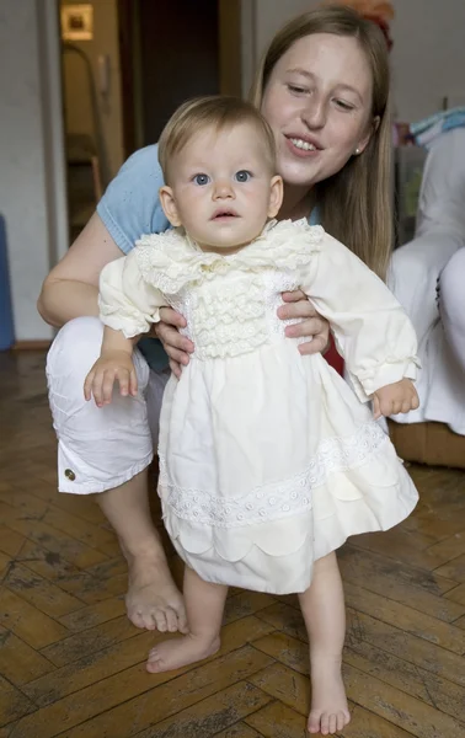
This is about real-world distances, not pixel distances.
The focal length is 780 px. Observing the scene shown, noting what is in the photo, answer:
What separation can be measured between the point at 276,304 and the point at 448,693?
1.57 ft

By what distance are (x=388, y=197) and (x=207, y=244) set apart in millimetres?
422

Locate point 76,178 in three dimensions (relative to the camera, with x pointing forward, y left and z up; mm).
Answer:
(4938, 979, 1196)

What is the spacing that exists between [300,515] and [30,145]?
2.77 m

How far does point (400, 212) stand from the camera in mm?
2711

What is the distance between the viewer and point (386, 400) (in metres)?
0.86

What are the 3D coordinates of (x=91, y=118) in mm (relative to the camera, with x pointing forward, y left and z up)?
(5258, 944, 1677)

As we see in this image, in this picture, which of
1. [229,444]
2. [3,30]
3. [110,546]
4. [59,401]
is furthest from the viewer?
[3,30]

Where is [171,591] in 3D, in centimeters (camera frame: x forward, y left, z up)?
(109, 8, -31)

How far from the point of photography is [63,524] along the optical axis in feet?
4.66

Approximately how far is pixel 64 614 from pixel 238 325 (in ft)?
1.71

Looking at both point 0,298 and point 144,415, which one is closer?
point 144,415

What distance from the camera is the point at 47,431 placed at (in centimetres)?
204

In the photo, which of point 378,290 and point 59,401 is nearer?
point 378,290

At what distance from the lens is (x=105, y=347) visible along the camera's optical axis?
0.93 meters

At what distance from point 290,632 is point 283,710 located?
17cm

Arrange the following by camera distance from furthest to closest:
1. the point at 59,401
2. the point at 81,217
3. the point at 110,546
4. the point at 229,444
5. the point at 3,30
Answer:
the point at 81,217 → the point at 3,30 → the point at 110,546 → the point at 59,401 → the point at 229,444

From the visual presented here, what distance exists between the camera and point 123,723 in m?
0.84

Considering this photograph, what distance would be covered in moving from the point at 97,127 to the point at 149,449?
4554 mm

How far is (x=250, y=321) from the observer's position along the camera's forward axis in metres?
0.84

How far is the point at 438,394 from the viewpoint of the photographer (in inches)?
62.4

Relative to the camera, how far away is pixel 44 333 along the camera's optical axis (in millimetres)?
3352

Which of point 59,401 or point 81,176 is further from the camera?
point 81,176
